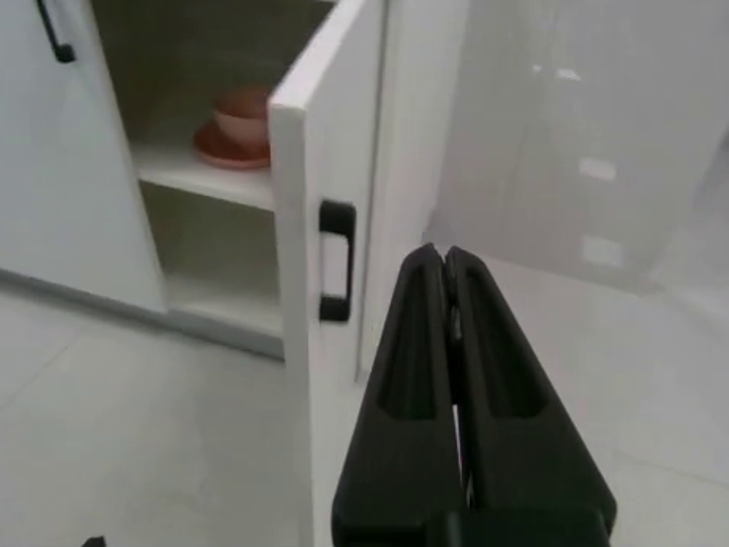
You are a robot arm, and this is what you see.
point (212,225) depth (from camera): 117.8 centimetres
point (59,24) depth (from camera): 68.5 centimetres
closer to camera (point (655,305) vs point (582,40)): point (582,40)
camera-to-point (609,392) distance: 101.3 centimetres
